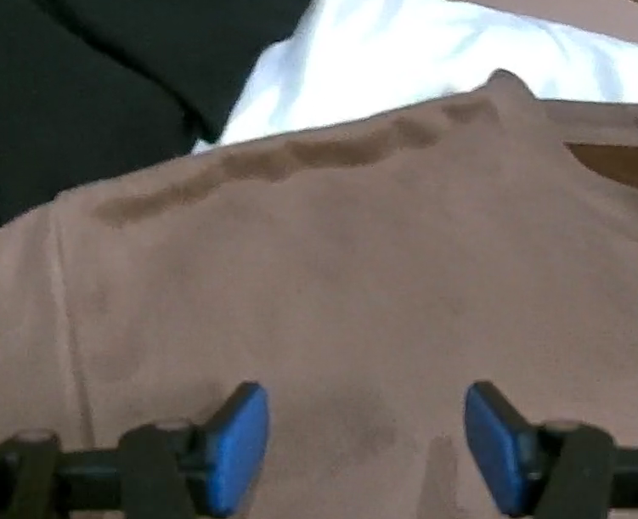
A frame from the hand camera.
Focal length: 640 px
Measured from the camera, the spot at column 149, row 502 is 76mm away.
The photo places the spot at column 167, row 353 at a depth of 174mm.
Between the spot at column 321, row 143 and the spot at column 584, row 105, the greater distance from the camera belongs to the spot at column 584, row 105.
